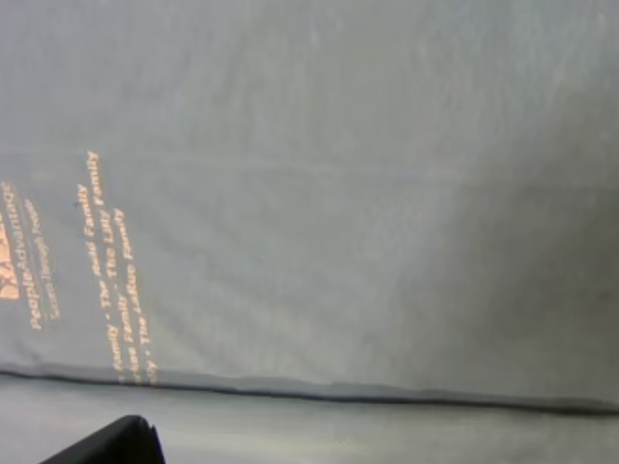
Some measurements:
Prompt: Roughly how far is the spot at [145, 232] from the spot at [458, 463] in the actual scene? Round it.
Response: ~0.16 metres

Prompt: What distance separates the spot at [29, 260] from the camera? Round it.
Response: ~0.30 metres

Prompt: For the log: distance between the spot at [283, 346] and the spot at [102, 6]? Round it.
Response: ~0.15 metres

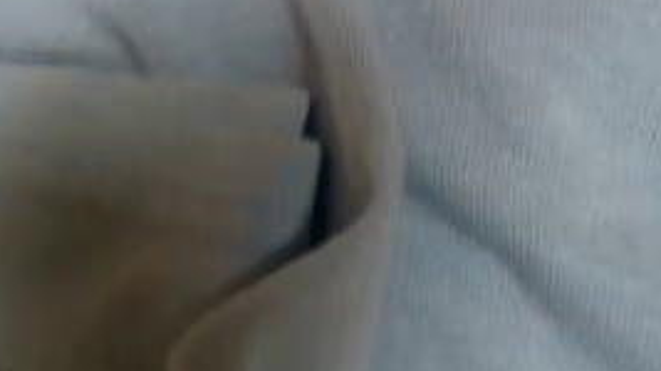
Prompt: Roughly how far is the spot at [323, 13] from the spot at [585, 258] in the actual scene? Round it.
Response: ~0.05 metres

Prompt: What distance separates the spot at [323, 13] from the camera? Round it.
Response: ~0.11 metres

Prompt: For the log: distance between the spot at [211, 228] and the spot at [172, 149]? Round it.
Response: ~0.01 metres

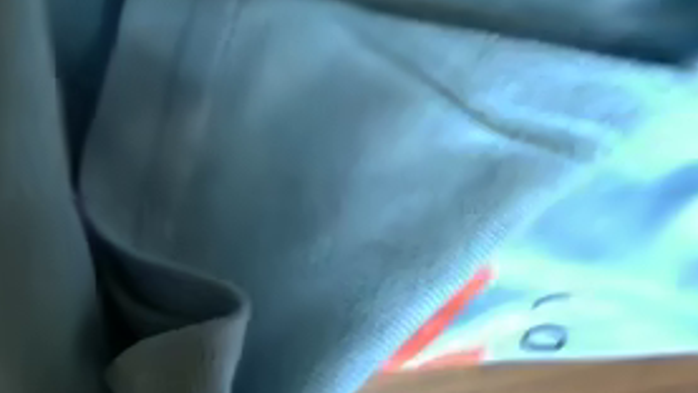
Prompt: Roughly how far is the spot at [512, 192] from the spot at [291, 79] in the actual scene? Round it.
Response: ~0.06 metres

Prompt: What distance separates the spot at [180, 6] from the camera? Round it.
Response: ~0.16 metres

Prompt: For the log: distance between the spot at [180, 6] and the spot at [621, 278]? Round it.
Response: ~0.14 metres

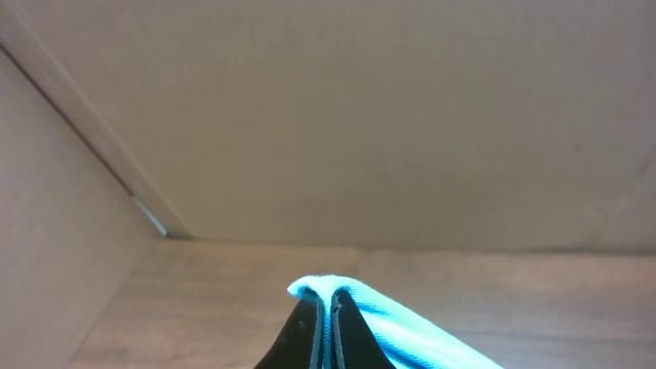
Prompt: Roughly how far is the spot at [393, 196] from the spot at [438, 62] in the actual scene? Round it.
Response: ~0.24 metres

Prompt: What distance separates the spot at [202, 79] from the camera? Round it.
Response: ~0.45 metres

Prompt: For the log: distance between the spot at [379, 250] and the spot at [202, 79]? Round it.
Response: ~0.46 metres

